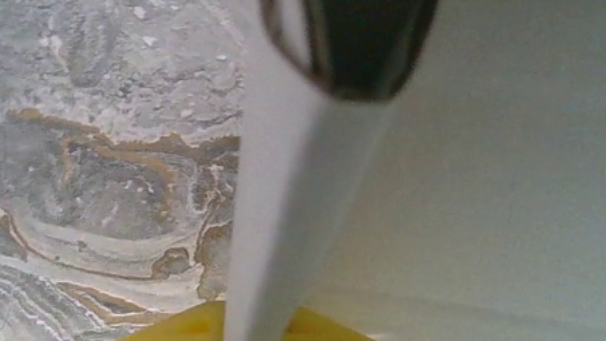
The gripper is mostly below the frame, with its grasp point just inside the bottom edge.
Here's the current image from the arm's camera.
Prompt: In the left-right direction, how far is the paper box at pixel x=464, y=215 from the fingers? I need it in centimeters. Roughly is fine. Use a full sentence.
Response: For the fingers to line up with the paper box at pixel x=464, y=215, the hand should shift 5 centimeters to the right.

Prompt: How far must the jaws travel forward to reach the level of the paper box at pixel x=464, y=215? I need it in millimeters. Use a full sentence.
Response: The gripper's remaining advance to be level with the paper box at pixel x=464, y=215 is 29 millimeters.

